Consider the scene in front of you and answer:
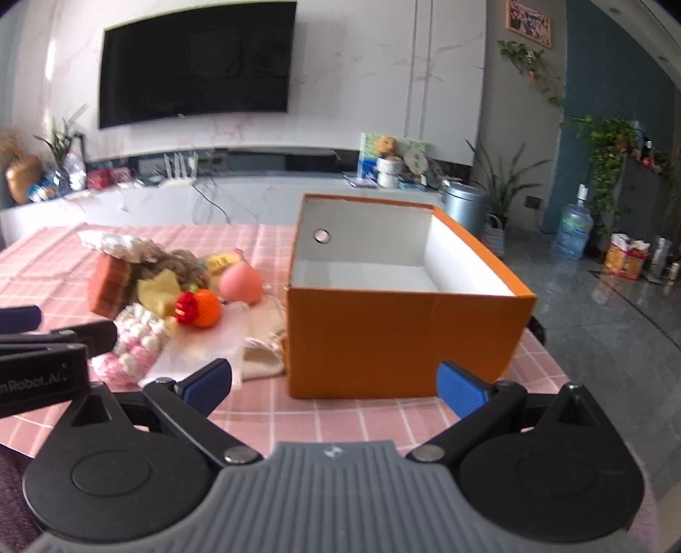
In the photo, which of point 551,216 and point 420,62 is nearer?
point 420,62

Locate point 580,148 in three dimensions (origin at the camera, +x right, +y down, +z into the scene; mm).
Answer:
(1851, -1044, 1718)

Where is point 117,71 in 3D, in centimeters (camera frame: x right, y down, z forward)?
(-125.9, -123.4, 118.8)

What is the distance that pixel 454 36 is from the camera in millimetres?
1373

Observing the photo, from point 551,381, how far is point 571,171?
237.1 centimetres

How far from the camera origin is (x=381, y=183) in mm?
1684

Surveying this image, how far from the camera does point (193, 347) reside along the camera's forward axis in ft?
0.92

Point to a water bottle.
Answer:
[572,229]

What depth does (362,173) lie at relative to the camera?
69.16 inches

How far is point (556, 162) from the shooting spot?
1.79 metres

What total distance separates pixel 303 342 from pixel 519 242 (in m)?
2.27

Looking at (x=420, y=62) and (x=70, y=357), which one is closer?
(x=70, y=357)

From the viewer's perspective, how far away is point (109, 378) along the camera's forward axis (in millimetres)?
234

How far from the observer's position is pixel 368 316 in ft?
0.76

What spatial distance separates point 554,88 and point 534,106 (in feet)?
0.87

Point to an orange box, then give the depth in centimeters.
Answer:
(404, 332), 24.0 centimeters

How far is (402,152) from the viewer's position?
168.0 cm

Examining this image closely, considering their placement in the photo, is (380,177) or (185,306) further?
(380,177)

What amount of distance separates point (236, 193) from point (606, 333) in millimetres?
1962
